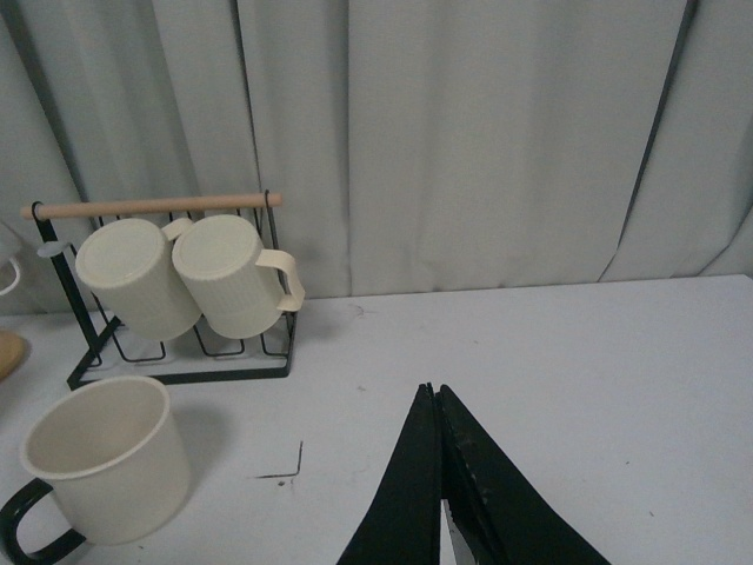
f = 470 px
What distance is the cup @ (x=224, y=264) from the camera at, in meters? 0.383 m or so.
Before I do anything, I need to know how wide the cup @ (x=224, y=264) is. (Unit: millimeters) The cup @ (x=224, y=264): about 80 mm.
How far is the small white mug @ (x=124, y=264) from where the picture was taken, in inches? It's 14.8 in away.
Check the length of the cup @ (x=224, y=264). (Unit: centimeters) Somewhere around 11.3 cm.
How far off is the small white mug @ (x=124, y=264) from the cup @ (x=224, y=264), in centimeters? Estimated: 8.0 cm.
